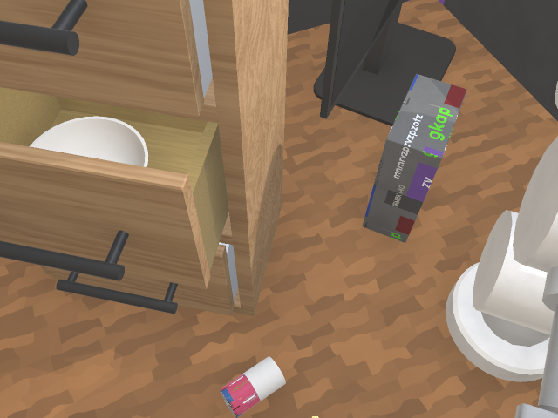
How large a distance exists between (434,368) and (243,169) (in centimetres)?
34.3

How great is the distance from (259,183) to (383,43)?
1.346 ft

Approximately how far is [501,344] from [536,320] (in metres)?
0.09

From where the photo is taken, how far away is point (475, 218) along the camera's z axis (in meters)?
0.68

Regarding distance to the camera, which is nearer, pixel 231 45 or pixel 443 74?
pixel 231 45

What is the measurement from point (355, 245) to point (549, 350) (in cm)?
31.5

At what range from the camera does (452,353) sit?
57.8cm

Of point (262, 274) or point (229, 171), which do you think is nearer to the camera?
point (229, 171)

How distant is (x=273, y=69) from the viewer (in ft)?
1.38

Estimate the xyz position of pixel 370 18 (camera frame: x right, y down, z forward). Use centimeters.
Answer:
(10.0, -20.9, 57.5)

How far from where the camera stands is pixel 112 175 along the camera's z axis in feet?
1.03

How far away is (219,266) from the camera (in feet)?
1.58

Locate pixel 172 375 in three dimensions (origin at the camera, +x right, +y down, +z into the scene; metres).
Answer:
(-0.114, 0.179, 0.562)

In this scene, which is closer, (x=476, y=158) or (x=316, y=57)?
(x=476, y=158)

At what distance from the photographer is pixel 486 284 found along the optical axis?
0.50 metres

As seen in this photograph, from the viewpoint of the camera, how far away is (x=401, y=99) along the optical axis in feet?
2.56

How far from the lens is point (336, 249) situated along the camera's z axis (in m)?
0.65
